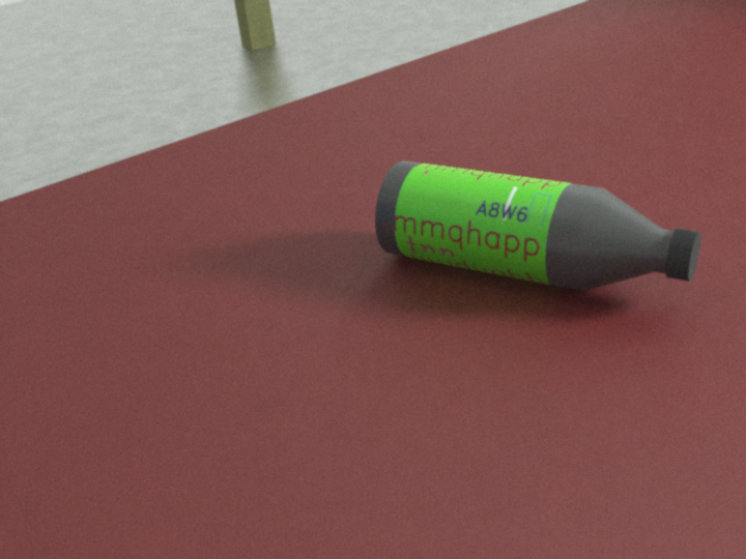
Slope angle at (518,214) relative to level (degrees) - 46°
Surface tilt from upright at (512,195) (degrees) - 67°
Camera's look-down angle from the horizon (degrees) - 31°
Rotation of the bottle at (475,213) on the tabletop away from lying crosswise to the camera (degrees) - 30°
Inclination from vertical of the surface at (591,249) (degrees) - 16°
